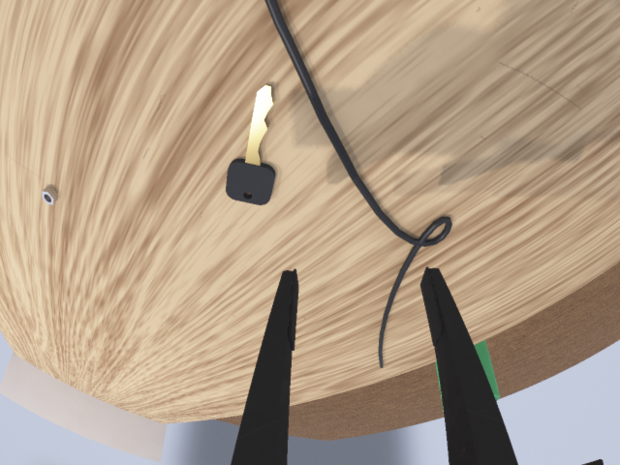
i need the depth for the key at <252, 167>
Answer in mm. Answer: 121 millimeters.
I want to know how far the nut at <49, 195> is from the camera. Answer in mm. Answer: It's roughly 131 millimeters from the lens.
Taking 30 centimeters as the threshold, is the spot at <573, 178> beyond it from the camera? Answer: no
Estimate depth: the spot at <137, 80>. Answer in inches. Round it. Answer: The depth is 4 inches.
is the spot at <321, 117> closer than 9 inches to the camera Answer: yes
